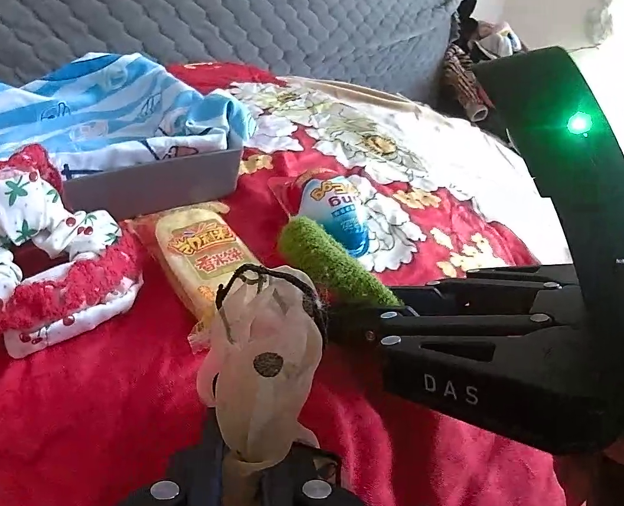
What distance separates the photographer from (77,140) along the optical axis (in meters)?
0.259

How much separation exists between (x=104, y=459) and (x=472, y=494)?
0.157 m

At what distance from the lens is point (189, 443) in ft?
0.384

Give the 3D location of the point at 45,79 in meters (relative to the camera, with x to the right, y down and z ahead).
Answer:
(-0.251, -0.195, 0.267)

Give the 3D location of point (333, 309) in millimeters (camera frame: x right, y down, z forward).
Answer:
(10, 27, 174)

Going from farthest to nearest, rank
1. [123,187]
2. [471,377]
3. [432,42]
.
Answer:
[432,42]
[123,187]
[471,377]

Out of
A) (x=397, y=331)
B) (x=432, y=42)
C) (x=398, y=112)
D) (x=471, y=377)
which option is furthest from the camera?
(x=432, y=42)

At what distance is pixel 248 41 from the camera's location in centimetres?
69.5

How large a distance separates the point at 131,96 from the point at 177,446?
35.2 centimetres

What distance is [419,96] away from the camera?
1.228 meters

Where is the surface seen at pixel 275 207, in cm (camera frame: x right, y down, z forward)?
(-2.4, -3.1, 24.6)

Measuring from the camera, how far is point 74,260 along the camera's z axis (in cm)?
13.6

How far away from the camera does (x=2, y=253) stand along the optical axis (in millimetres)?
129

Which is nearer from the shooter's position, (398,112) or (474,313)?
(474,313)

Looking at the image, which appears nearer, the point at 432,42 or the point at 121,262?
the point at 121,262

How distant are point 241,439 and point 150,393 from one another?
0.198 ft

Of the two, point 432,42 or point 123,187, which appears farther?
point 432,42

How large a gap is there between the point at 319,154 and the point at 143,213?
182 millimetres

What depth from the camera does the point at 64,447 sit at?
0.314ft

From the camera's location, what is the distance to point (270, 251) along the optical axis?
212mm

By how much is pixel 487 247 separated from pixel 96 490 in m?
0.333

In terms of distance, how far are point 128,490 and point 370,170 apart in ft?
1.034

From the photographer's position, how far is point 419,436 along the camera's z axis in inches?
5.74
